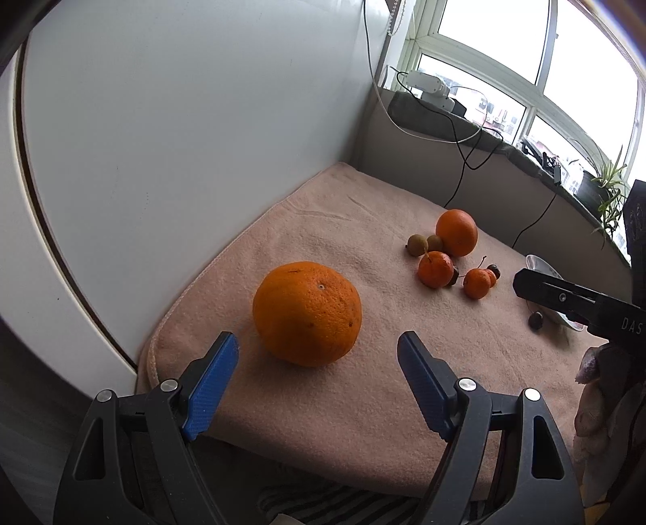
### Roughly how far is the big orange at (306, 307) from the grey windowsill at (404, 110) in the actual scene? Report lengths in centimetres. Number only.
55

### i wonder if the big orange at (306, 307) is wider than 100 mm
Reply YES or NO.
NO

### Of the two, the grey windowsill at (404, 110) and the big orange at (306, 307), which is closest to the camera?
big orange

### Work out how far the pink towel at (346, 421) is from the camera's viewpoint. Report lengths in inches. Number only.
6

